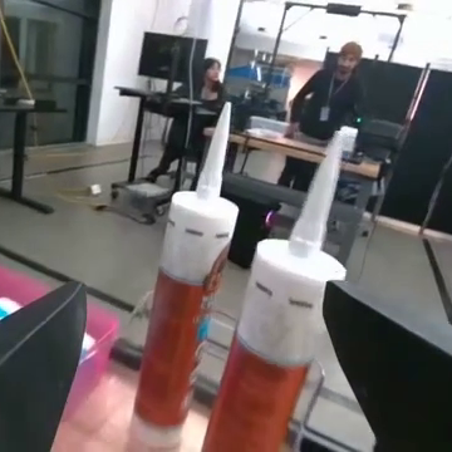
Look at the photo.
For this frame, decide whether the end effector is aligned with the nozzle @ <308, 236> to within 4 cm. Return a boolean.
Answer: false
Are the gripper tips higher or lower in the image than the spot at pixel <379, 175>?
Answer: lower
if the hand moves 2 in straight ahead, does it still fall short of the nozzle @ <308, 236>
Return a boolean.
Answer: true
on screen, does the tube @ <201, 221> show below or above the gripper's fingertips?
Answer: above
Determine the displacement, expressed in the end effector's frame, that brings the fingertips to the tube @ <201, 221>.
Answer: right: 0.8 cm, down: 4.0 cm, forward: 16.8 cm
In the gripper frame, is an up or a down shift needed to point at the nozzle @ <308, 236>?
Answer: down
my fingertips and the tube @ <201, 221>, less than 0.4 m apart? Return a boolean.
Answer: true
